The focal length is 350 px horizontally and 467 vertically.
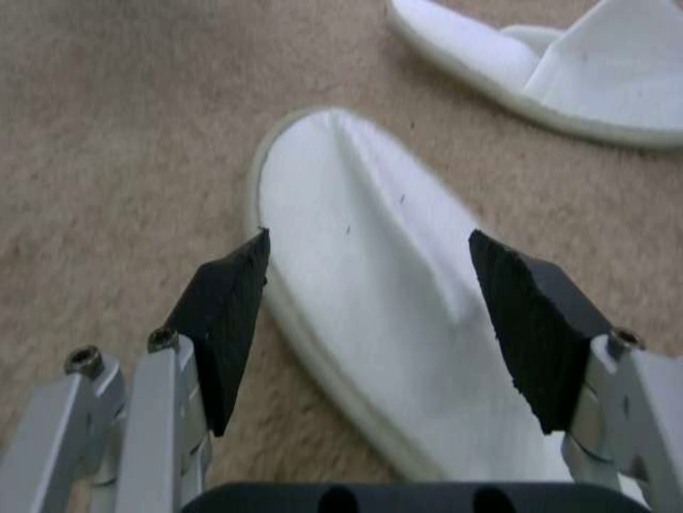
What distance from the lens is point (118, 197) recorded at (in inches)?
6.31

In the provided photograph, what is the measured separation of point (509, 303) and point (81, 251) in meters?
0.171

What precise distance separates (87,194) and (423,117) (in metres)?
0.188

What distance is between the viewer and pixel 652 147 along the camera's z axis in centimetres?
22.5

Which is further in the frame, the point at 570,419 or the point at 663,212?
the point at 663,212

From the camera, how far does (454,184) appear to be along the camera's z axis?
0.622ft

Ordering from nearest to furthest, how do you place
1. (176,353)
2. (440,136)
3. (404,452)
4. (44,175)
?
(176,353), (404,452), (44,175), (440,136)

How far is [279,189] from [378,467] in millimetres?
99

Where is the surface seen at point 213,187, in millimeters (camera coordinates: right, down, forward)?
(-65, -26, 170)

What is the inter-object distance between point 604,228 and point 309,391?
172mm

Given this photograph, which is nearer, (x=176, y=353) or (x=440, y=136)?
(x=176, y=353)

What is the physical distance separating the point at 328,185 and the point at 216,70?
108mm

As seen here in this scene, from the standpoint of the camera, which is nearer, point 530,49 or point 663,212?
point 663,212

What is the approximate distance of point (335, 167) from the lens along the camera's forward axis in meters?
0.176

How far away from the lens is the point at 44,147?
0.172 metres

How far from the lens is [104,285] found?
0.451 feet

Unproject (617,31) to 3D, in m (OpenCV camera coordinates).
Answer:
(0.188, -0.115, 0.233)

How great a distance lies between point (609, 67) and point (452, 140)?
0.122 meters

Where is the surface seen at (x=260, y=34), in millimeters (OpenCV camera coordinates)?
(-60, -120, 246)

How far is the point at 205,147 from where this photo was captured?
18.3 cm

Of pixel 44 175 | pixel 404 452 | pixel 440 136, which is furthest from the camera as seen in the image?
pixel 440 136

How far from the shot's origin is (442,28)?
0.767 feet

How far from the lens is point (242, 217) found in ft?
0.529
